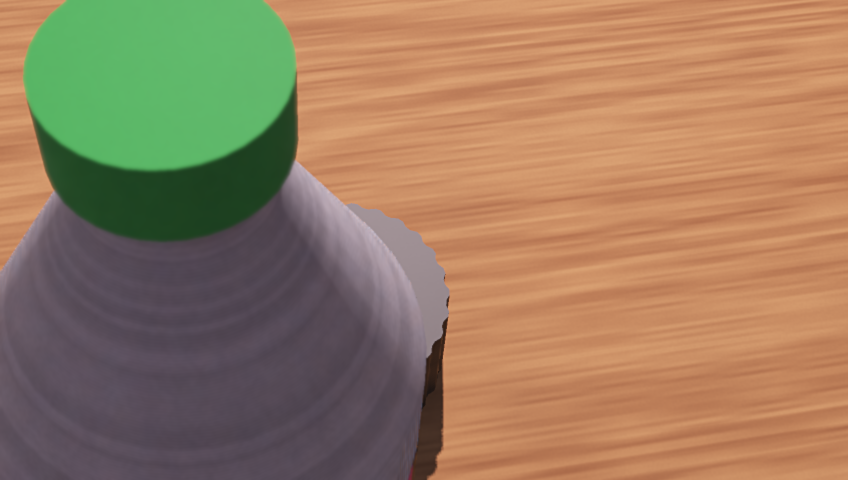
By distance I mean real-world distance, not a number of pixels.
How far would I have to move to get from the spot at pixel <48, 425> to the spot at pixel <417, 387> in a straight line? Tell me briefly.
About 52mm, straight-line.
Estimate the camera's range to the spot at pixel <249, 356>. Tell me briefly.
Looks like 174mm.
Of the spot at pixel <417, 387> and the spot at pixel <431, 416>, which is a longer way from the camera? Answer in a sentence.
That would be the spot at pixel <431, 416>.
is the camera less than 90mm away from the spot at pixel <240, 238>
no
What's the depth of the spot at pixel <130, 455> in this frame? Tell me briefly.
Roughly 179mm from the viewpoint.
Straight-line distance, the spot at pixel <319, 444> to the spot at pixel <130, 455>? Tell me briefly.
About 24mm.
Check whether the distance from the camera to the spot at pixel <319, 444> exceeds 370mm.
no
